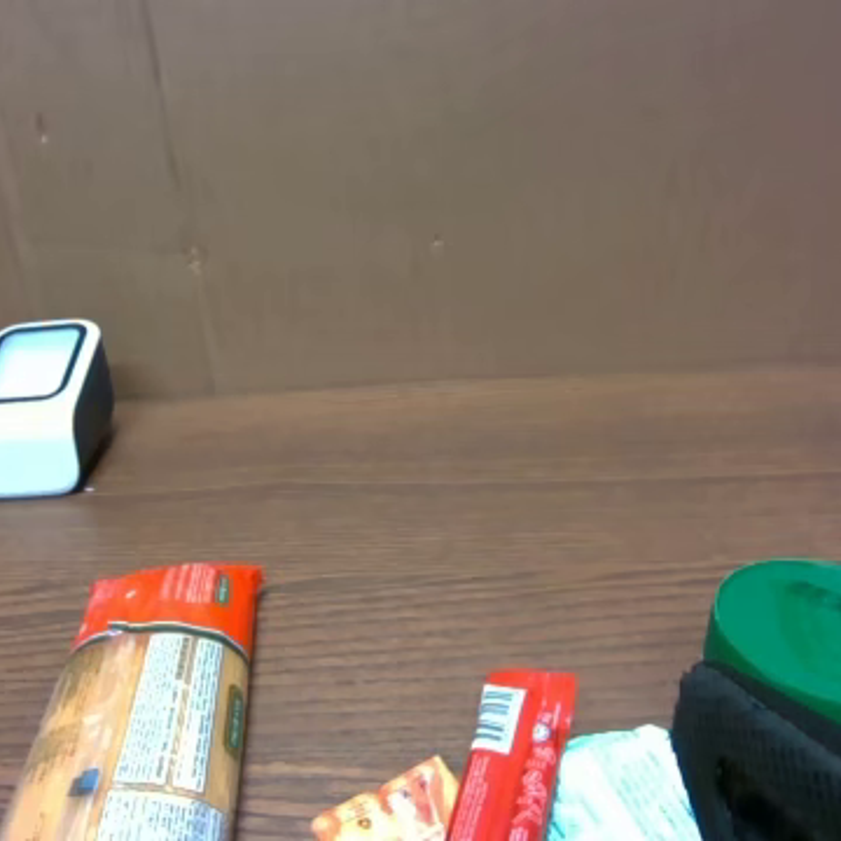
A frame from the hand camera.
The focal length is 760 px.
Side of the red stick pack with respect to the end effector: left or right? Answer: right
What's the approach-axis offset to the red stick pack from the fingertips? No need to be exact. Answer: 12 cm
Compute the up-down displacement of the red stick pack from the gripper's pointing axis in the end effector's frame. No need to be exact. Answer: 14 cm down
How far should I advance the hand so its fingertips are level with the green-lidded jar? No need to be exact. Answer: 10 cm
